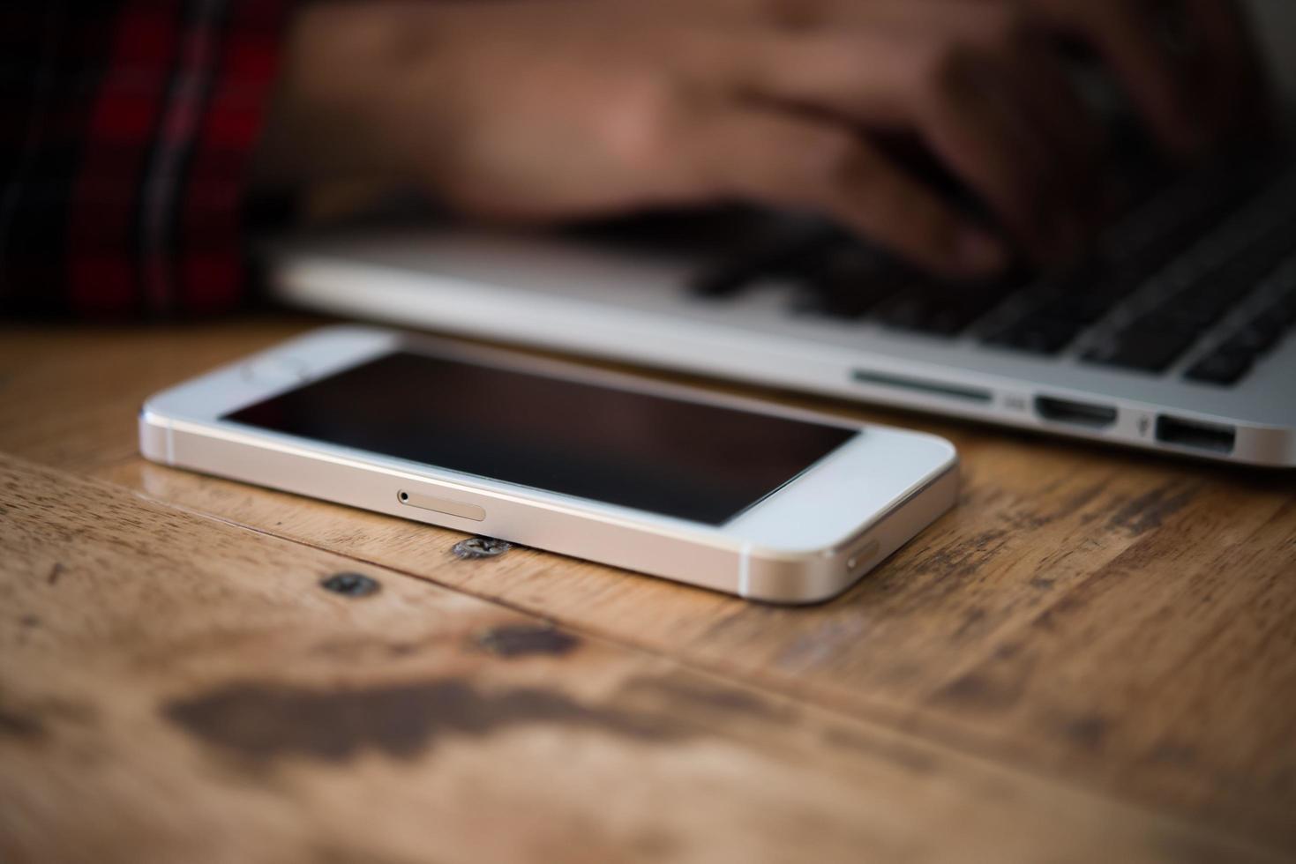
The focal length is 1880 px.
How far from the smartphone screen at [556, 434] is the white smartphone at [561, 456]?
1.0 cm.
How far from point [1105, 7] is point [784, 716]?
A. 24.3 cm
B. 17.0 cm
A. 24.3 cm
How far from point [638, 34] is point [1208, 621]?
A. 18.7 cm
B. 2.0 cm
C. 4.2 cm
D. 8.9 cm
A. 18.7 cm
